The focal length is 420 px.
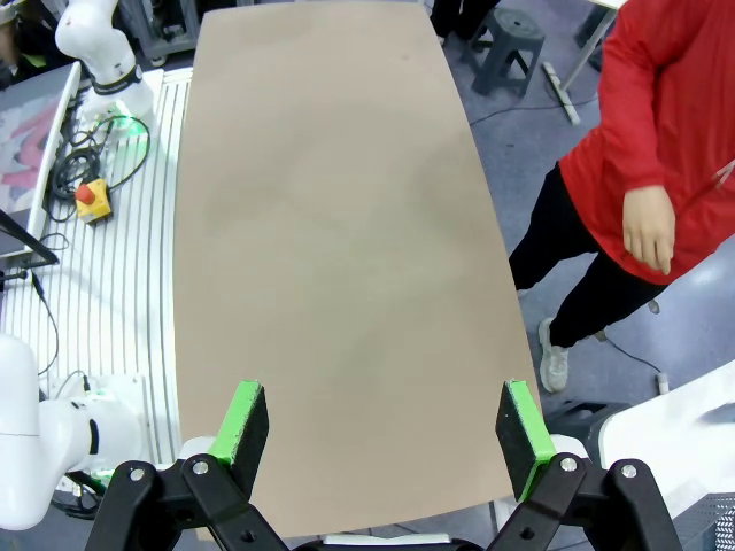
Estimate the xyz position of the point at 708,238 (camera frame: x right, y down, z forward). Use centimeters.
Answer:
(61.4, -8.6, 57.3)

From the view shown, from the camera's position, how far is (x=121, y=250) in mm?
804

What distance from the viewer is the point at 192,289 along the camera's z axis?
65.9 cm

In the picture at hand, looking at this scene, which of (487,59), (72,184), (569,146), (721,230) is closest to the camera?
(721,230)

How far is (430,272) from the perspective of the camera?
721 mm

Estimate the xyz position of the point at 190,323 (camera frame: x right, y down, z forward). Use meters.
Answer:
(-0.298, 0.063, 0.642)

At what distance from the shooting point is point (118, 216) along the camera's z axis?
828 millimetres

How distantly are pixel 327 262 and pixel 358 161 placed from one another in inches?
8.54

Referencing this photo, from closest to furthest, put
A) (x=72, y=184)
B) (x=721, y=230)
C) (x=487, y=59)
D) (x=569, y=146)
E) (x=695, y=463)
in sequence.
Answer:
(x=721, y=230), (x=695, y=463), (x=72, y=184), (x=487, y=59), (x=569, y=146)

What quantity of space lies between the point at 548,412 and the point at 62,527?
2059mm

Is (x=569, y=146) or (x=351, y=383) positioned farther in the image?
(x=569, y=146)

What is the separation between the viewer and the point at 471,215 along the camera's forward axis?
2.522 feet

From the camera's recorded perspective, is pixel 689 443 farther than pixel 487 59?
No

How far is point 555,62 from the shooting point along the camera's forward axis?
2.244 m

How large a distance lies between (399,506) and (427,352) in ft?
0.845

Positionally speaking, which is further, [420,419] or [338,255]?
[338,255]

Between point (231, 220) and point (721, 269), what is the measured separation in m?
2.795

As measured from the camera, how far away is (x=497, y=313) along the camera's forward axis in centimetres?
71.4

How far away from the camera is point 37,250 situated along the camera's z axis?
2.127 ft

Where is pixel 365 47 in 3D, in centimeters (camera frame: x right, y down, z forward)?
(-1.1, -56.6, 87.9)

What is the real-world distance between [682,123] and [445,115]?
496mm

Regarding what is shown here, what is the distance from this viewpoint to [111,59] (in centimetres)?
70.4

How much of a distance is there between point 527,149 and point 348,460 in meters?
1.895
